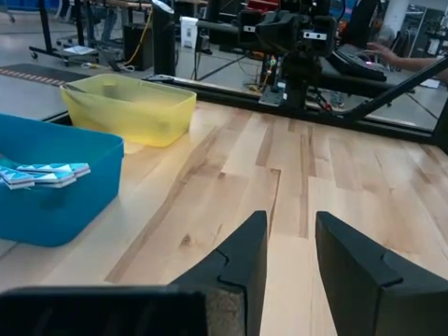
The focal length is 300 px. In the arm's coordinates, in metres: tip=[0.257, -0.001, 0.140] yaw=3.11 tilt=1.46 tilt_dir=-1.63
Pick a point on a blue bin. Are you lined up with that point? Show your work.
Blue bin: pixel (36, 216)
Going straight down, the gripper lands: below the image
Gap right in the image ≈ -0.186 m
Gap up in the image ≈ 0.119 m
Image right, in the arm's axes = (cos(yaw), sin(yaw)) = (cos(3.11), sin(3.11)) = (-1.000, 0.032)
Image up, in the arm's axes = (-sin(yaw), cos(yaw)) = (-0.032, -1.000)
Move = gap right × image right + gap up × image up = -0.186 × (-1.000, 0.032) + 0.119 × (-0.032, -1.000) = (0.182, -0.125) m
Goal = tip + move = (0.257, -0.001) + (0.182, -0.125) = (0.439, -0.126) m
Distance to move = √(0.182² + (-0.125)²) = 0.221 m
Lined up (within 0.02 m)? 0.221 ≥ 0.02, so no
